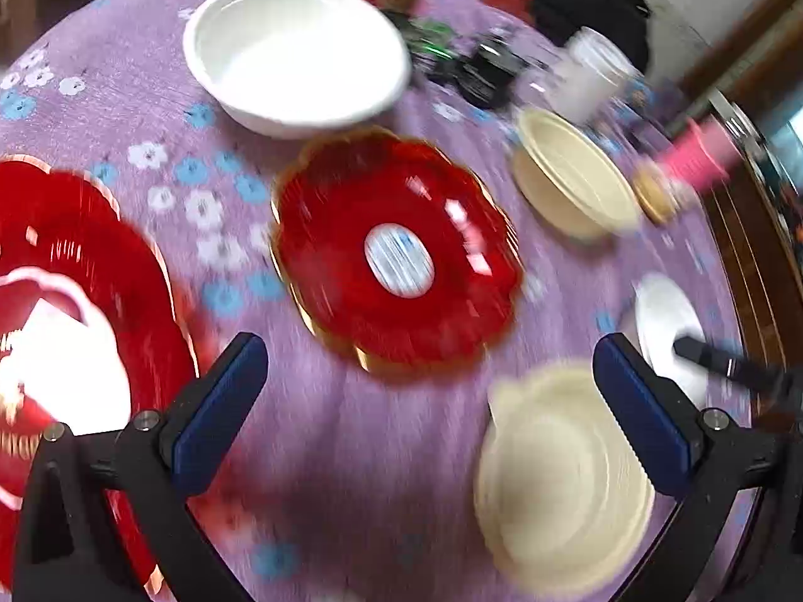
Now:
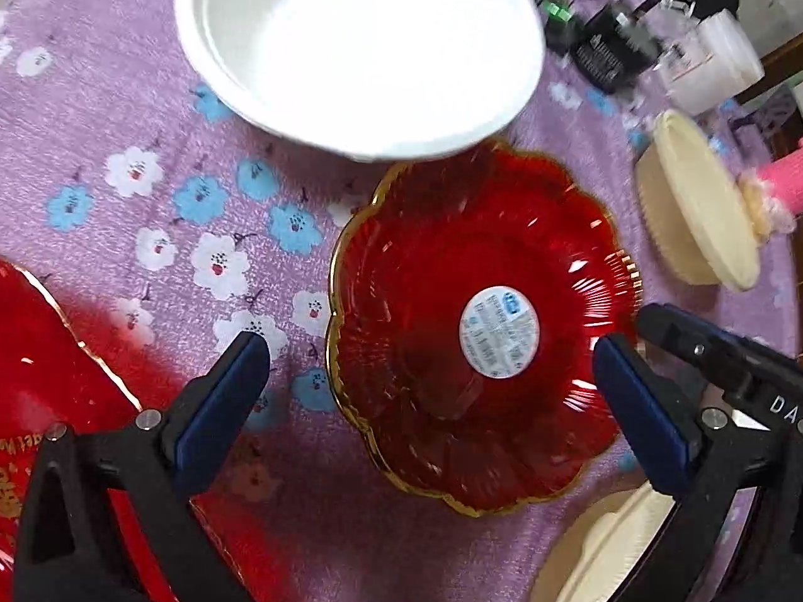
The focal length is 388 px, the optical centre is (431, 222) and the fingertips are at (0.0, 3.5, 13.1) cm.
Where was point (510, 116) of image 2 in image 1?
[379, 104]
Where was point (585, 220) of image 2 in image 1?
[457, 181]
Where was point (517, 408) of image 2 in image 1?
[418, 311]
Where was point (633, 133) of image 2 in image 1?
[511, 134]
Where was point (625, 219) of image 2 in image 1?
[499, 186]
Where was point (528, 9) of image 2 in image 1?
[395, 44]
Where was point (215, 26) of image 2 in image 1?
[205, 61]
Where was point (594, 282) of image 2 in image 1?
[470, 223]
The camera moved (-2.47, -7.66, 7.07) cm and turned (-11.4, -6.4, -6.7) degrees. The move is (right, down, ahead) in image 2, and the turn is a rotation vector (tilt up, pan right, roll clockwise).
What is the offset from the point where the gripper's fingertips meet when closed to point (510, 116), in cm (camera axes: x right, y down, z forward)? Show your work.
In image 1: (379, 104)
Lens distortion: small
With the camera's turn undone = (379, 104) rotated by (11.4, 6.4, 6.7) degrees = (440, 11)
Disparity in y = 11 − 116 = -105 px
Pixels from centre = 11 − 222 = -211 px
Depth = (focal length × move down − pixels from centre × move ahead) / disparity = (388 × (-7.66) − (-211) × 7.07) / (-105) = (-2972.08 − (-1491.77)) / (-105) = -1480.31 / (-105) = 14.1 cm
Right of the camera ≈ 3.0 cm
Down from the camera ≈ -4.0 cm
From the fingertips = (right, down, depth) − fingertips = (3.0, -4.0, 14.1) − (0.0, 3.5, 13.1) = (3.0, -7.5, 1.0) cm
Between the fingers? no
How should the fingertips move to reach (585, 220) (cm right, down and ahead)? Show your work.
In image 1: (457, 181)
Lens distortion: small
With the camera's turn undone = (457, 181) rotated by (11.4, 6.4, 6.7) degrees = (513, 105)
Disparity in y = 105 − 220 = -115 px
Pixels from centre = 105 − 222 = -117 px
Depth = (focal length × move down − pixels from centre × move ahead) / disparity = (388 × (-7.66) − (-117) × 7.07) / (-115) = (-2972.08 − (-827.19)) / (-115) = -2144.89 / (-115) = 18.7 cm
Right of the camera ≈ 7.8 cm
Down from the camera ≈ -0.1 cm
From the fingertips = (right, down, depth) − fingertips = (7.8, -0.1, 18.7) − (0.0, 3.5, 13.1) = (7.8, -3.6, 5.6) cm
Between the fingers? no
